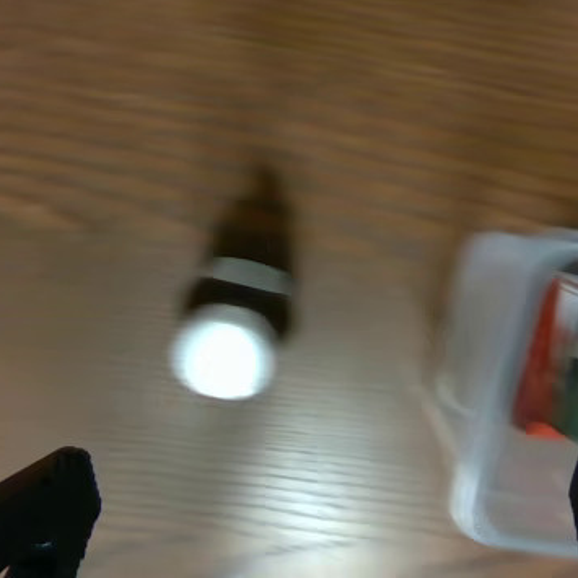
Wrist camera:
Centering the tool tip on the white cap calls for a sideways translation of 3.3 centimeters left.
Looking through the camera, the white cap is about 18.2 centimeters away.
